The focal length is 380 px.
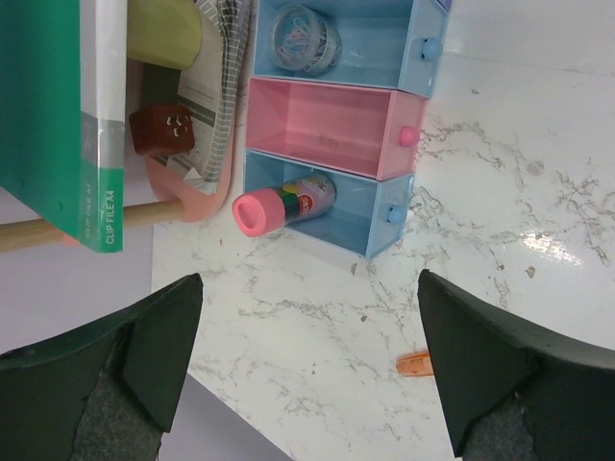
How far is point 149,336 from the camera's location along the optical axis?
102 mm

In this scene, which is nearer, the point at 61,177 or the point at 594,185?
the point at 594,185

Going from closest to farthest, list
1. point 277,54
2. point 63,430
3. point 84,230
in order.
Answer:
1. point 63,430
2. point 84,230
3. point 277,54

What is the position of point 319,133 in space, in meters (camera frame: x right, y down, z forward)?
(0.007, -0.112, 0.433)

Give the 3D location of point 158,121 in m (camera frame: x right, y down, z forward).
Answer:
(-0.191, -0.136, 0.461)

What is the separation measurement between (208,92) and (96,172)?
19.6cm

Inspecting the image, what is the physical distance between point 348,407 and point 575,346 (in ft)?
1.534

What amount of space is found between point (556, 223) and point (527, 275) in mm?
53

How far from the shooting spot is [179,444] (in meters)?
0.630

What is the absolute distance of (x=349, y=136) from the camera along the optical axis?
0.412 meters

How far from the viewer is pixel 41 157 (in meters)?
0.388

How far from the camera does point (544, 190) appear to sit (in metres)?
0.321

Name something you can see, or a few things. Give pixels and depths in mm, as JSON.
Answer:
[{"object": "end blue bin", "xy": [380, 215], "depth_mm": 340}]

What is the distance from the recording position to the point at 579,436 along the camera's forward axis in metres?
0.062

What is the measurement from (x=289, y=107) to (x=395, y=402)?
376 millimetres

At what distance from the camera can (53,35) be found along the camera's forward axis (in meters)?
0.341

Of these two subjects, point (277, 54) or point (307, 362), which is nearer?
point (277, 54)

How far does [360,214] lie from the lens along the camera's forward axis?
0.423m
